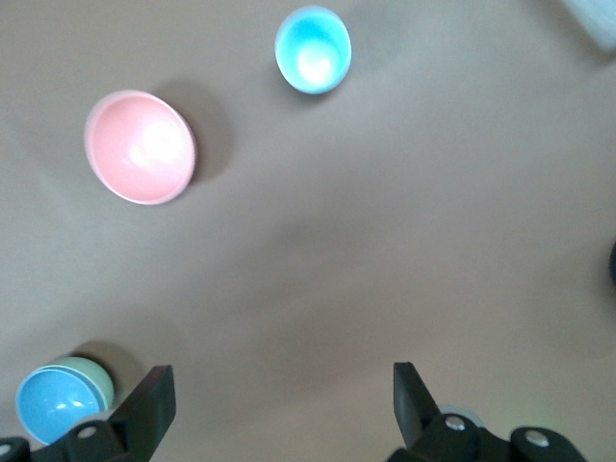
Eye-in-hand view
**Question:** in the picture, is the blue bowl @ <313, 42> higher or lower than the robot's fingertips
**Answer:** higher

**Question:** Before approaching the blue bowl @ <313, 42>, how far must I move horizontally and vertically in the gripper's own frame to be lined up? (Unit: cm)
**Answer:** right: 1.7 cm, up: 24.9 cm

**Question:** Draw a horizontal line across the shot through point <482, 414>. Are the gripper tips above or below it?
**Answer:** above

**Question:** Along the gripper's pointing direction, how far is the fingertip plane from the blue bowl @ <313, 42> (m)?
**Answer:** 0.300 m

